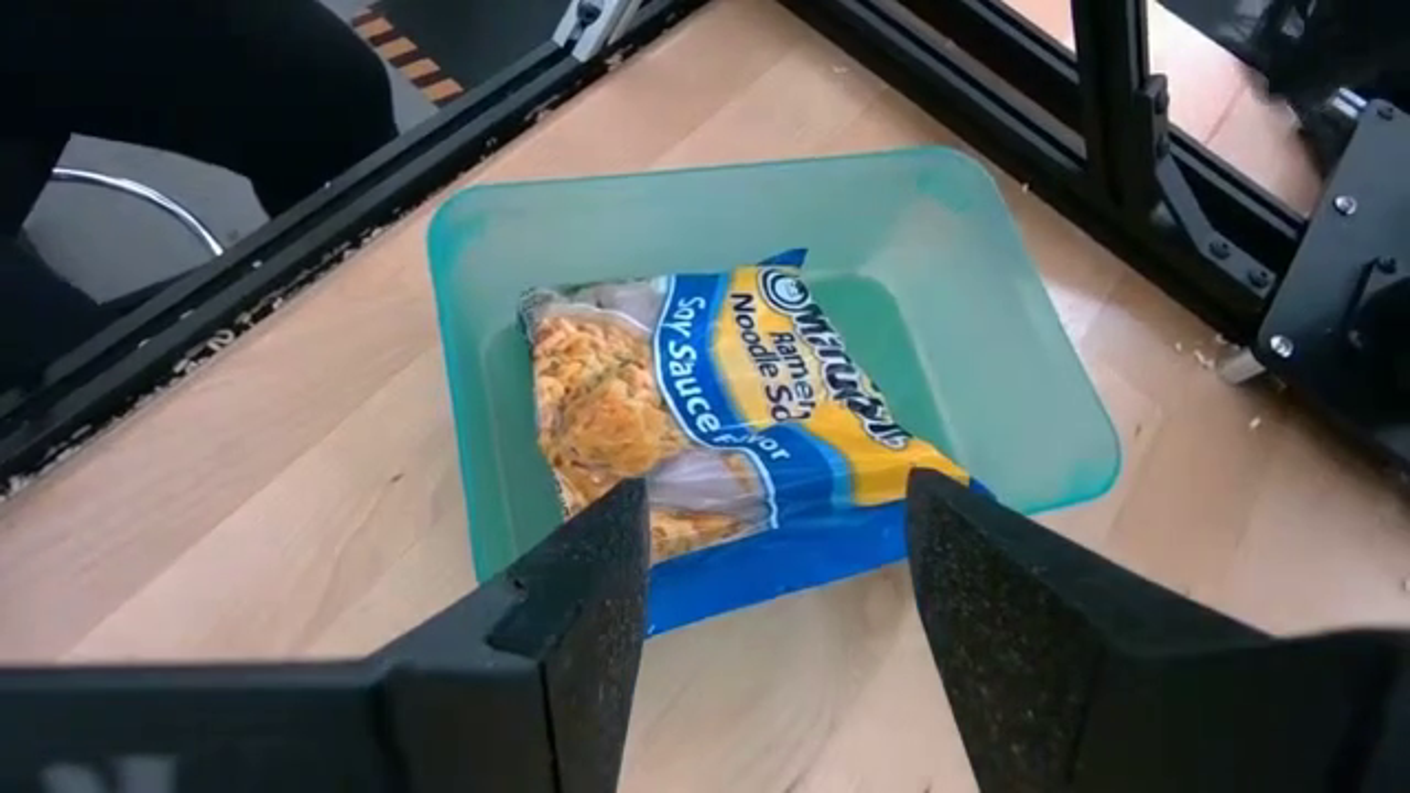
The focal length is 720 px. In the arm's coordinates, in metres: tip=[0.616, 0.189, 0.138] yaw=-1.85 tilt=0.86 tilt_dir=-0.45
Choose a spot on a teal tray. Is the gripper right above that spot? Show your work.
Teal tray: at (496, 243)
Spot straight below the gripper: (654, 651)
Offset right in the image: about -0.066 m
Offset up in the image: about 0.134 m
Image right, in the arm's axes = (cos(yaw), sin(yaw)) = (cos(-1.85), sin(-1.85)) = (-0.276, -0.961)
Image up, in the arm's axes = (-sin(yaw), cos(yaw)) = (0.961, -0.276)
Move = offset right * image right + offset up * image up = -0.066 * (-0.276, -0.961) + 0.134 * (0.961, -0.276) = (0.147, 0.026) m
Goal = tip + move = (0.616, 0.189) + (0.147, 0.026) = (0.763, 0.215) m
Distance to move = sqrt(0.147^2 + 0.026^2) = 0.149 m
Lined up (within 0.02 m)? 0.149 >= 0.02, so no
